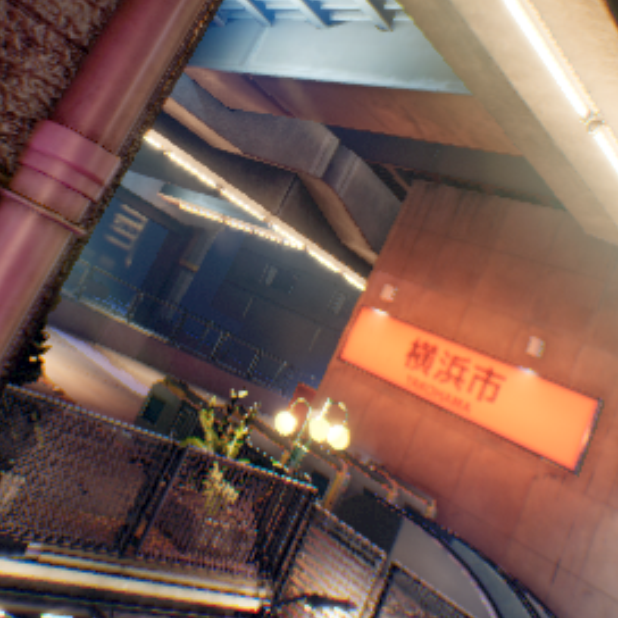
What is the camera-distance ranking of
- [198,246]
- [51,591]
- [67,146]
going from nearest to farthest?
[67,146] → [51,591] → [198,246]

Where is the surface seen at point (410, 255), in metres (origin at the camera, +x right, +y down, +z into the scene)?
(2.82, -1.67, 21.05)

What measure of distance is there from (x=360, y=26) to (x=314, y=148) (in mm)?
7662

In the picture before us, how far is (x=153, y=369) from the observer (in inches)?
1026

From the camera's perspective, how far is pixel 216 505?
29.4 ft

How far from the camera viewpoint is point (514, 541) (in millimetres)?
17299

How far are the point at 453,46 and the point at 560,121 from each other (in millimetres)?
1648

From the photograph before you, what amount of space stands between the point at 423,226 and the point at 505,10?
14.7 m

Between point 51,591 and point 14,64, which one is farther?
point 51,591

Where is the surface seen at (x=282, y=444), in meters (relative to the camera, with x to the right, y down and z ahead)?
(-0.53, 2.27, 14.04)

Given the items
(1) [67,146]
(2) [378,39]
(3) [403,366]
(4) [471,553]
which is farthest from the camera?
(3) [403,366]

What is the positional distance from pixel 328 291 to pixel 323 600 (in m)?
45.6

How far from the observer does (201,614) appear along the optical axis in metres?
9.36

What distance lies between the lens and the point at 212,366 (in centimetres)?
2887

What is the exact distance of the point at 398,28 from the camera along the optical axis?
13.4m

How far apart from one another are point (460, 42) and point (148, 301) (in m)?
41.5

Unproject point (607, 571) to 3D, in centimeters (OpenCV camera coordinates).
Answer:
(572, 480, 1615)

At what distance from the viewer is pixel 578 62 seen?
680cm

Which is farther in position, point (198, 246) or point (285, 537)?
point (198, 246)

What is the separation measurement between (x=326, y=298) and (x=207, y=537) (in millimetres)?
45915

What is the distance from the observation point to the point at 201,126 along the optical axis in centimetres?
1888

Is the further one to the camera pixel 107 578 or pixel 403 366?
pixel 403 366

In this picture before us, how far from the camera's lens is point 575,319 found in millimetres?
17870
